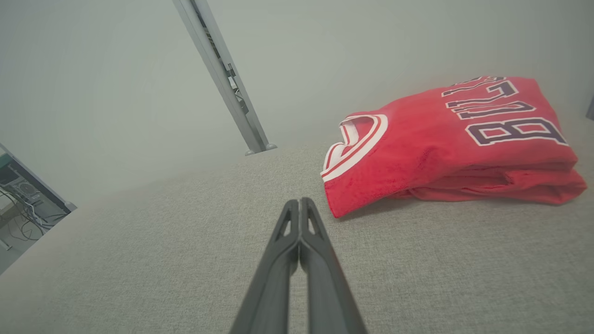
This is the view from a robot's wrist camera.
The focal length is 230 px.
The distance between the lens and the garment at column 445, row 143 is 0.20 metres.
The spot at column 344, row 86 is more remote from the camera than the spot at column 141, row 297 by 0.37 metres.
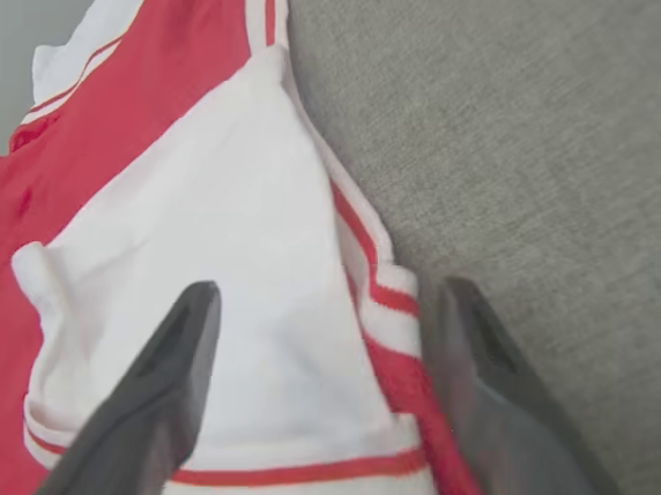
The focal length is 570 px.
The distance between the lens and the garment at column 206, row 214 is 0.15 metres.
The spot at column 121, row 355 is more remote from the camera than the spot at column 346, row 325 by 0.05 metres.
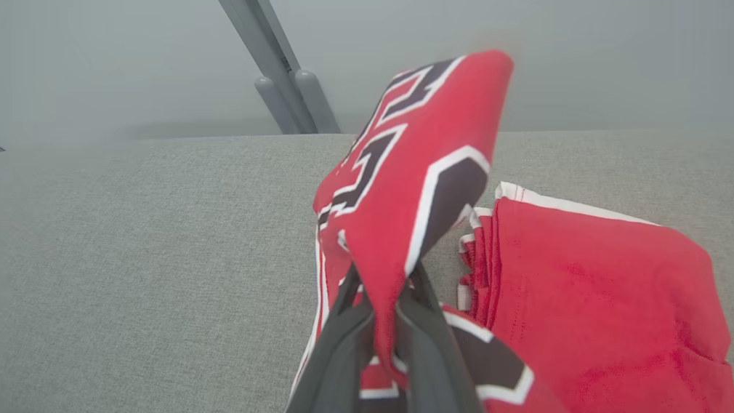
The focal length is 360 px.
The distance between the lens and the spot at column 600, row 304 is 0.21 metres.
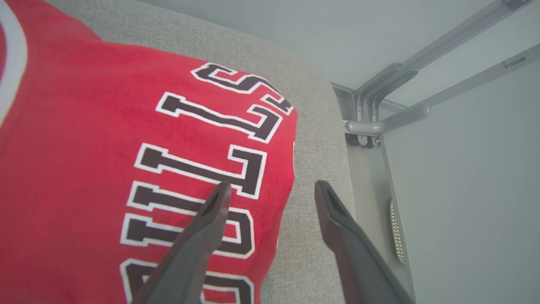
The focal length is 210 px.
The distance between the lens and the spot at column 282, row 263 is 0.18 metres.
